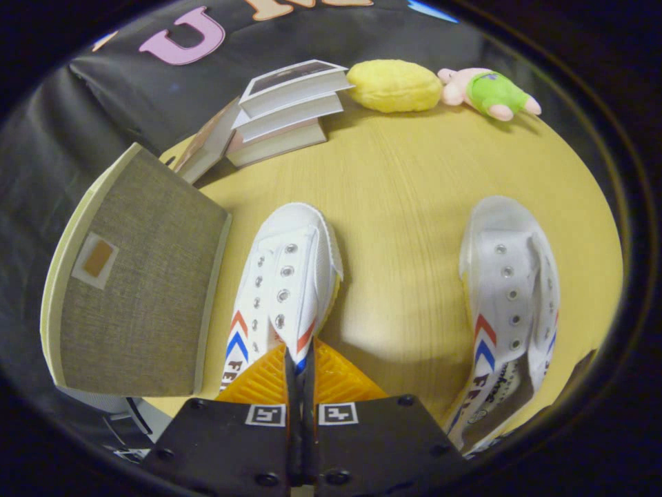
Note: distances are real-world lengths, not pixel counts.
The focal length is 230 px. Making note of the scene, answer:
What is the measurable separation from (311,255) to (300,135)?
0.243 metres

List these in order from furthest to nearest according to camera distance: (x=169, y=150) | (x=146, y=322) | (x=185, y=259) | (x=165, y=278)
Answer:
(x=169, y=150)
(x=185, y=259)
(x=165, y=278)
(x=146, y=322)

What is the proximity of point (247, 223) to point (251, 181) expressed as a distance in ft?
0.287

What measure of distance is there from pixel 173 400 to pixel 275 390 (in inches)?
10.24

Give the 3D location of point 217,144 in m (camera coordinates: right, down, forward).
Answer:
(-0.181, -0.202, 0.305)

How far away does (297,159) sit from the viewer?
304 millimetres

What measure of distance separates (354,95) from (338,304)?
341 millimetres

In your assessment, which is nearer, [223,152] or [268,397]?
[268,397]

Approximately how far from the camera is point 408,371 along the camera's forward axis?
0.152 m

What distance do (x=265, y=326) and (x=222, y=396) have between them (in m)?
0.065

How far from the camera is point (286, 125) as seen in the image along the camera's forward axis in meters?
0.285

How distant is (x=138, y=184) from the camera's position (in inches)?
5.74

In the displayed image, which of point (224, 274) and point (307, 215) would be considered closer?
point (307, 215)

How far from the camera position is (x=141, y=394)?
0.105 m

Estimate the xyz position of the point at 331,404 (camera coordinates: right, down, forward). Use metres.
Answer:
(0.003, 0.068, 0.066)

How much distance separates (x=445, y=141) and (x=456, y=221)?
5.78 inches

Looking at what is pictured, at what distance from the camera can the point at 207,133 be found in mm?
316

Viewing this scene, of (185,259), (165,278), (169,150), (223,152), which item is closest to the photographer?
(165,278)

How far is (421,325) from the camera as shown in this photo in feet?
0.552

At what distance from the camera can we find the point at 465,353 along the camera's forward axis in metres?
0.144

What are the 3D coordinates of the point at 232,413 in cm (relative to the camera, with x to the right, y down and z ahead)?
(-3.3, 6.8, 5.4)

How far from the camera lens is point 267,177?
1.006 feet
